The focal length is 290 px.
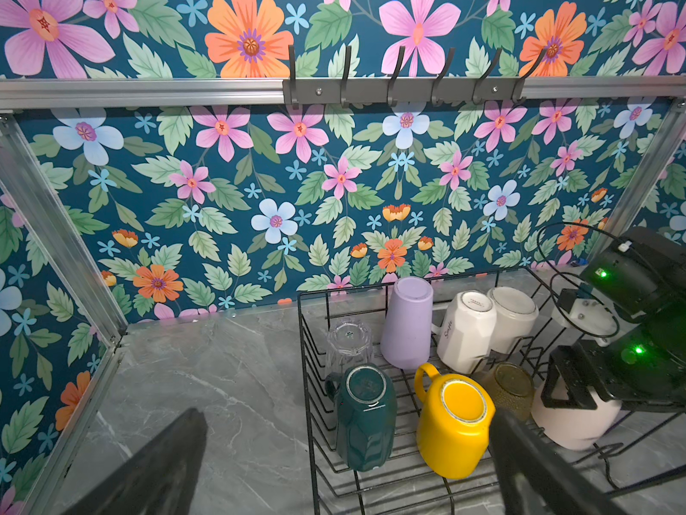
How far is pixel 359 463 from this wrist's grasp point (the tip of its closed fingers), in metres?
0.319

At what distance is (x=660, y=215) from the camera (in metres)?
0.640

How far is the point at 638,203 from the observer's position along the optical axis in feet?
2.199

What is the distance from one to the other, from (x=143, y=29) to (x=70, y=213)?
0.300 m

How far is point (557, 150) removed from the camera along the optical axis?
0.603 metres

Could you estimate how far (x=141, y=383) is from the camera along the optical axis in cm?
48.8

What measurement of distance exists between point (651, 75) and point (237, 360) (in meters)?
0.921

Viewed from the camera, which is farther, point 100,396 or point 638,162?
point 638,162

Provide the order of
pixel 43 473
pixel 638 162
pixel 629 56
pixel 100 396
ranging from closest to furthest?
pixel 43 473, pixel 100 396, pixel 629 56, pixel 638 162

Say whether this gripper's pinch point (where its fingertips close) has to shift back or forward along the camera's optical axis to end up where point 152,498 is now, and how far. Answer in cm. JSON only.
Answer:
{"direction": "back", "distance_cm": 2.3}

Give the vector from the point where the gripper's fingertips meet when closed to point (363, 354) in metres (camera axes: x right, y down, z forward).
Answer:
(0.026, 0.078, 0.312)

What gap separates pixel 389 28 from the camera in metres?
0.430

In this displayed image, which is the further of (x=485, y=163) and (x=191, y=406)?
(x=485, y=163)

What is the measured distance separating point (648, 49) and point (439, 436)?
2.486 feet

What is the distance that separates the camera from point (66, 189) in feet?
1.532

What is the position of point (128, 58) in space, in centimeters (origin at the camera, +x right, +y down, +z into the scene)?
(-28.7, -25.1, 39.6)

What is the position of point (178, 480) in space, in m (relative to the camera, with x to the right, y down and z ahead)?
(-0.046, 0.059, 0.082)

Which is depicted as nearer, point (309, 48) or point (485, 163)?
point (309, 48)

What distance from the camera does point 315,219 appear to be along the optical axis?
1.893ft

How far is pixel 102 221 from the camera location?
1.642 feet

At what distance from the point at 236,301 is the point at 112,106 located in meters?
0.372

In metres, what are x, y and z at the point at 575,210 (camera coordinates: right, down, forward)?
(0.577, -0.110, 0.696)

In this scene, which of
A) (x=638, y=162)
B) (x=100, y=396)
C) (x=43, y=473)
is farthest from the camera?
(x=638, y=162)

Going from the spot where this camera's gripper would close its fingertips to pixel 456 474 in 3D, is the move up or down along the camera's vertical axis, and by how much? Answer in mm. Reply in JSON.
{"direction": "down", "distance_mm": 201}

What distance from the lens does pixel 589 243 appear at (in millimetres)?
762

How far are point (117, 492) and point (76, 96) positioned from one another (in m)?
0.510

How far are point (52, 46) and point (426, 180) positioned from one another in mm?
585
